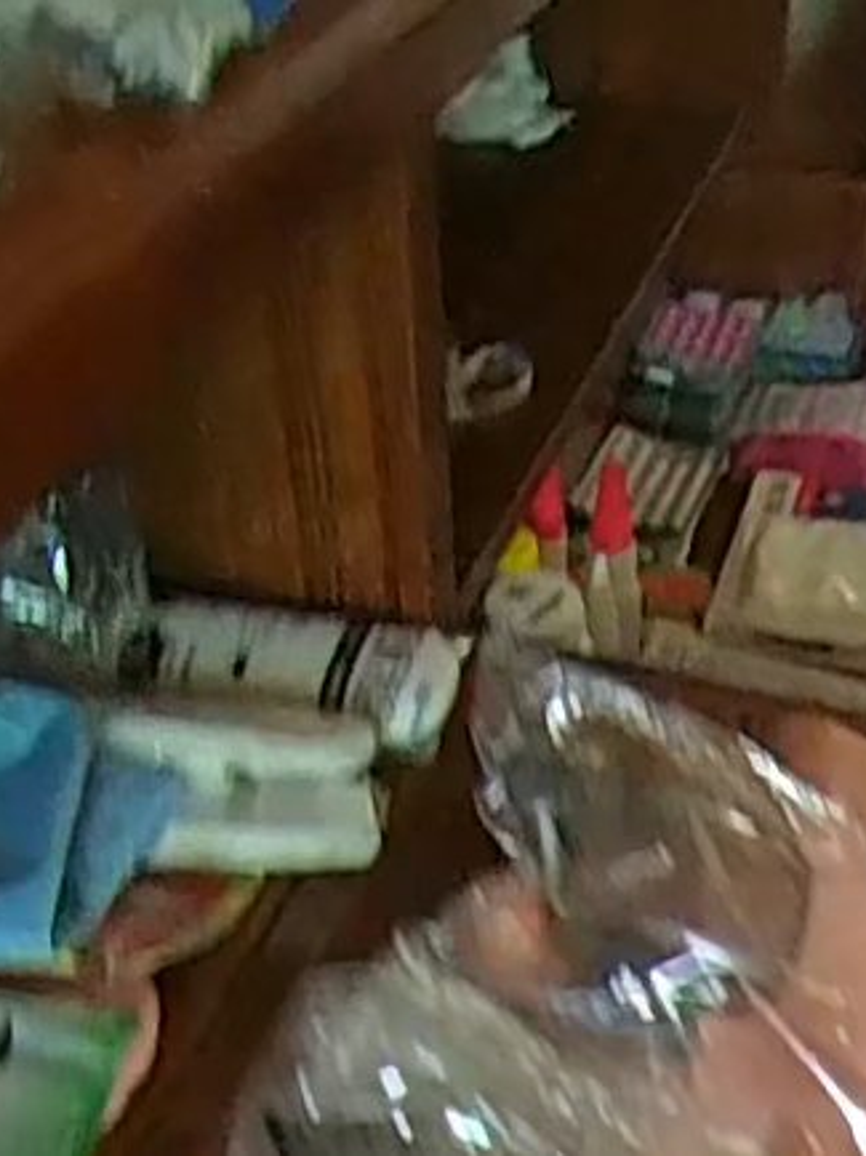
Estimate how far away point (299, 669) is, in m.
0.497
